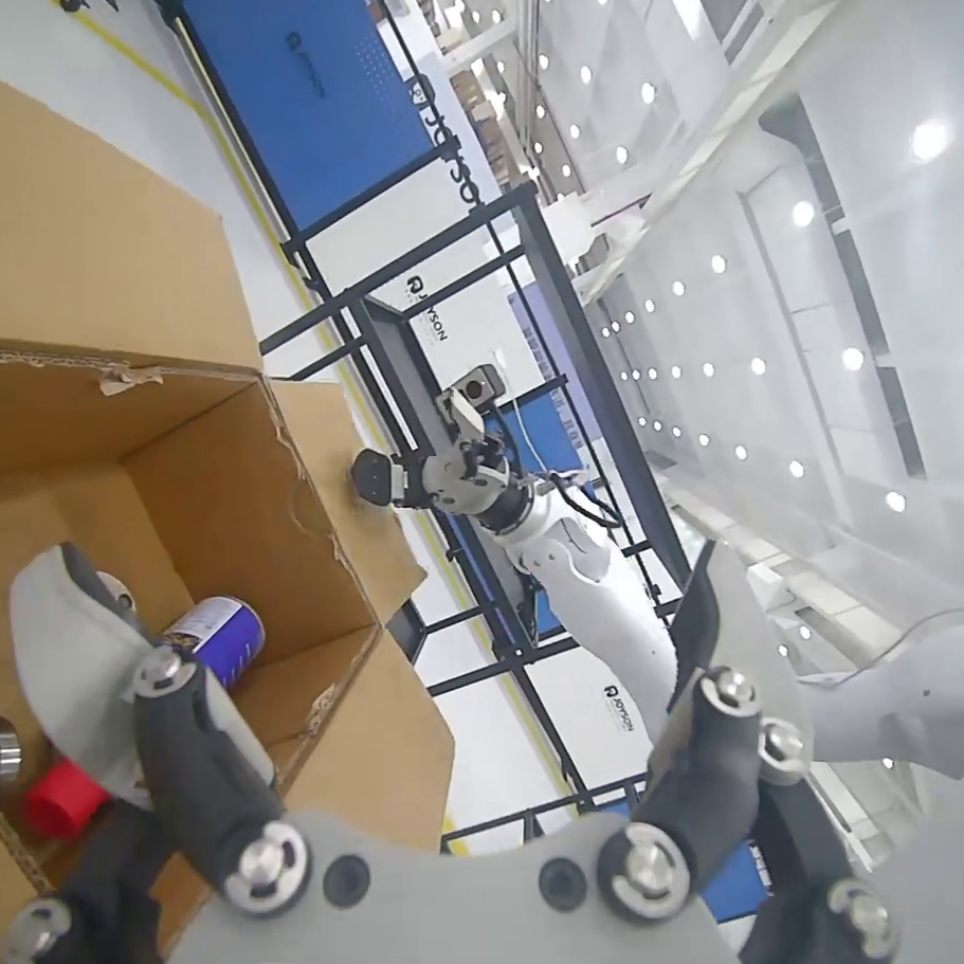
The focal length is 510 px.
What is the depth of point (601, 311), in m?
5.591
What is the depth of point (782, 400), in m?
5.169
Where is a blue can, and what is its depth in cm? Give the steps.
Location: (221, 630)
Endpoints: (191, 610), (252, 658)
Apparent size = √((252 − 191)² + (658 − 610)²) = 78 px
Physical size ≈ 6.0 cm
Distance = focal length × physical size ÷ apparent size = 510 × 6.0 ÷ 78 = 39.2 cm
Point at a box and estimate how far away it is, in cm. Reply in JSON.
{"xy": [34, 353], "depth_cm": 20.8}
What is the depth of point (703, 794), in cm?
6.5
